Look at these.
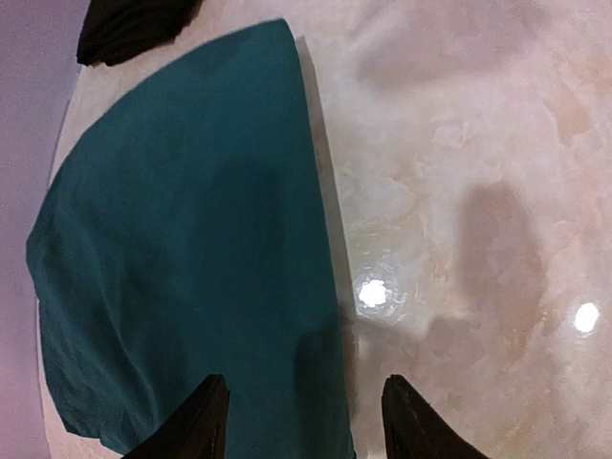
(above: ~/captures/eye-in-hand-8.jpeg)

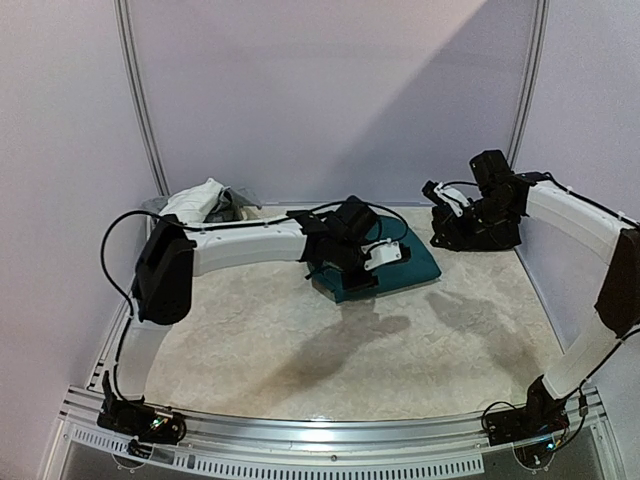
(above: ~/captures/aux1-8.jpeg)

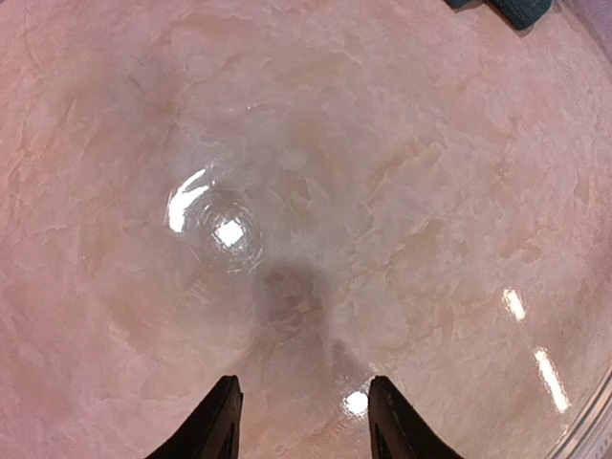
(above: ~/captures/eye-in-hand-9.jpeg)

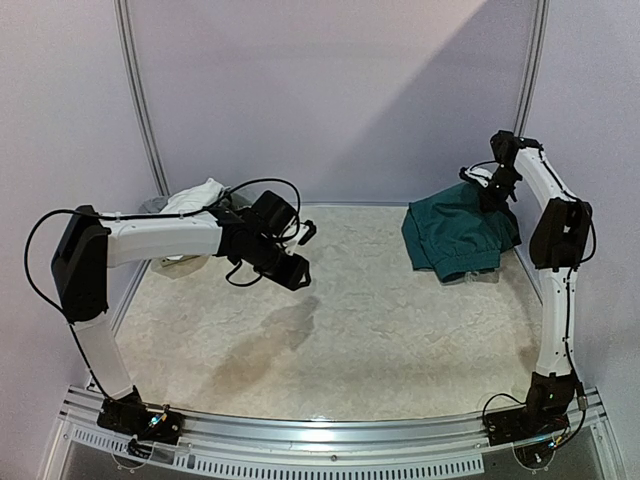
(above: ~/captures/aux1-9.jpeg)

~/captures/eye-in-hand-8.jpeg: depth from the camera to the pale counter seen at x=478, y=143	16 cm.
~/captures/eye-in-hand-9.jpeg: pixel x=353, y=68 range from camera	22 cm.
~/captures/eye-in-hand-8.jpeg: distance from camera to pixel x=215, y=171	18 cm.
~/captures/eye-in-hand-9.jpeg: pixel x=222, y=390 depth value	8 cm.
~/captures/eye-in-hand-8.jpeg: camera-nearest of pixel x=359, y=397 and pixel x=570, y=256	Pixel x=570, y=256.
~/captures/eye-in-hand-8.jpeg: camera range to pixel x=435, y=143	17 cm.
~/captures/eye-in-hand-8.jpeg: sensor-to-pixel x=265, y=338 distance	16 cm.
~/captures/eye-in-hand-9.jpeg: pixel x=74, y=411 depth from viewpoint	16 cm.
